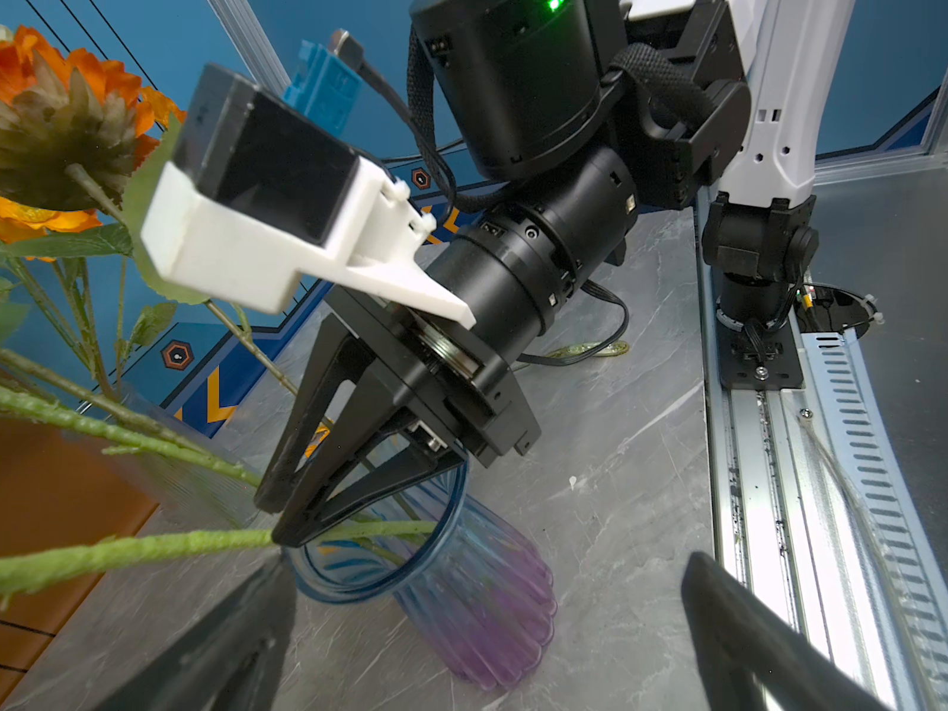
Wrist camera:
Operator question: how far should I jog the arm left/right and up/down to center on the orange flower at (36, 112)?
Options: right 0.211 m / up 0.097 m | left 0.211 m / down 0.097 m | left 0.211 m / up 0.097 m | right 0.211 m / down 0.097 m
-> left 0.211 m / up 0.097 m
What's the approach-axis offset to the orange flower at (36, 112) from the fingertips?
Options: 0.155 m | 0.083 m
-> 0.155 m
